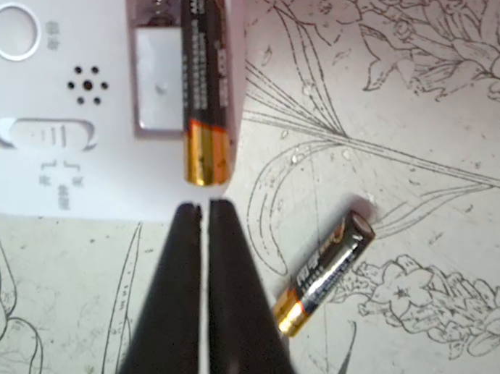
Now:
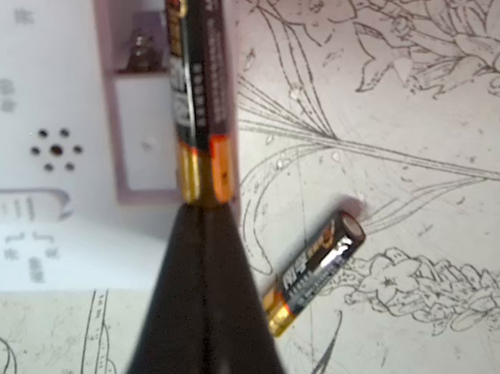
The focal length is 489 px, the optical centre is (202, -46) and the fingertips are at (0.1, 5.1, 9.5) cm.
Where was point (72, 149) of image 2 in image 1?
[99, 85]
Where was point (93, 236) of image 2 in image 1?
[111, 169]
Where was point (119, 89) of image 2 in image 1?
[140, 37]
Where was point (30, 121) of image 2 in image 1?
[69, 58]
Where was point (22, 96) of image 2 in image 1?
[64, 36]
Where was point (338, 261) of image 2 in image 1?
[350, 262]
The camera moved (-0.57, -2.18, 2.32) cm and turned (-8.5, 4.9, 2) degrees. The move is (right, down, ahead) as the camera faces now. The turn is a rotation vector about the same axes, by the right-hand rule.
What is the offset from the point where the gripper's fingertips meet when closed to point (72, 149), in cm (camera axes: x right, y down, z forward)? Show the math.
Match in image 1: (99, 85)
Lens distortion: small
With the camera's turn undone = (99, 85) rotated by (8.5, -4.9, -2) degrees = (61, 16)
Disparity in y = 16 - 149 = -133 px
Pixels from centre = 16 - (-46) = 62 px
Depth = (focal length · move down - pixels from centre · move ahead) / disparity = (489 · (-2.18) - 62 · 2.32) / (-133) = (-1066.02 - 143.84) / (-133) = -1209.86 / (-133) = 9.1 cm
Right of the camera ≈ -2.4 cm
Down from the camera ≈ 3.4 cm
From the fingertips = (right, down, depth) - fingertips = (-2.4, 3.4, 9.1) - (0.1, 5.1, 9.5) = (-2.5, -1.7, -0.4) cm
Between the fingers? maybe
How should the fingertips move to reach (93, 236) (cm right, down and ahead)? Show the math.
Match in image 1: (111, 169)
Lens distortion: small
With the camera's turn undone = (111, 169) rotated by (8.5, -4.9, -2) degrees = (79, 94)
Disparity in y = 94 - 236 = -142 px
Pixels from centre = 94 - (-46) = 140 px
Depth = (focal length · move down - pixels from centre · move ahead) / disparity = (489 · (-2.18) - 140 · 2.32) / (-142) = (-1066.02 - 324.8) / (-142) = -1390.82 / (-142) = 9.8 cm
Right of the camera ≈ -2.2 cm
Down from the camera ≈ 5.3 cm
From the fingertips = (right, down, depth) - fingertips = (-2.2, 5.3, 9.8) - (0.1, 5.1, 9.5) = (-2.3, 0.2, 0.3) cm
Between the fingers? maybe
